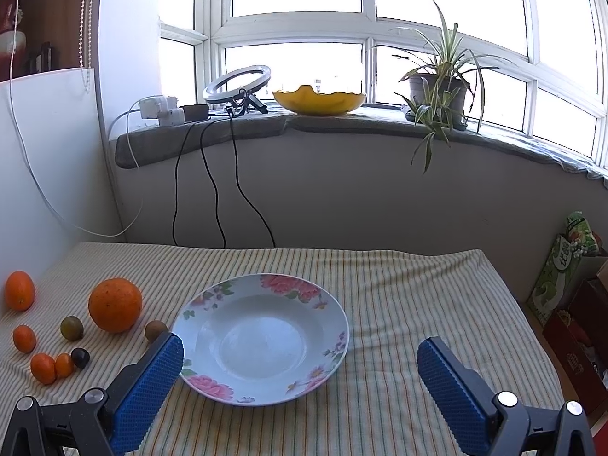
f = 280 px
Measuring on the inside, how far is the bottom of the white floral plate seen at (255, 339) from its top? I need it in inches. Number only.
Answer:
1
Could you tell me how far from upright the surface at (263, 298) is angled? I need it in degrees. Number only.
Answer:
60
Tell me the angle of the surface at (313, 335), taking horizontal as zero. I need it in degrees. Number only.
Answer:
32
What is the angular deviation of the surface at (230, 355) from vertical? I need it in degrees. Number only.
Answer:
86
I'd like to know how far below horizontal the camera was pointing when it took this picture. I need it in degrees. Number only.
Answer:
27
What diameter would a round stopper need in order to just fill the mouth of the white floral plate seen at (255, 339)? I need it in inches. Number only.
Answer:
6
